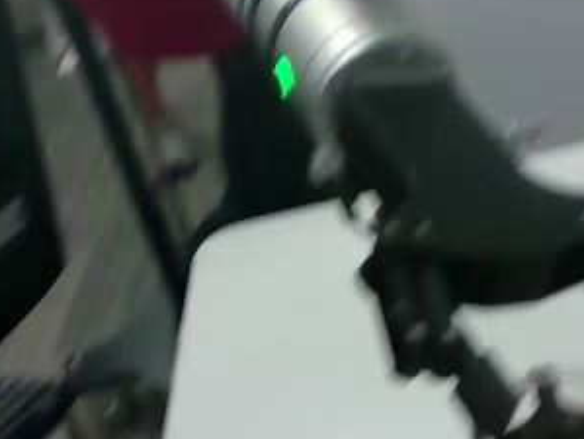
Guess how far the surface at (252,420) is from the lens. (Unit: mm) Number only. 588
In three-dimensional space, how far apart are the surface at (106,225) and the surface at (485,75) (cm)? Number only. 185.0
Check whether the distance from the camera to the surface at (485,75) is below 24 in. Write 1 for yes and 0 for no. 0
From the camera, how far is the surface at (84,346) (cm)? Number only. 205.2
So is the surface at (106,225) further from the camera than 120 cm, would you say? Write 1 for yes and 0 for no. 1
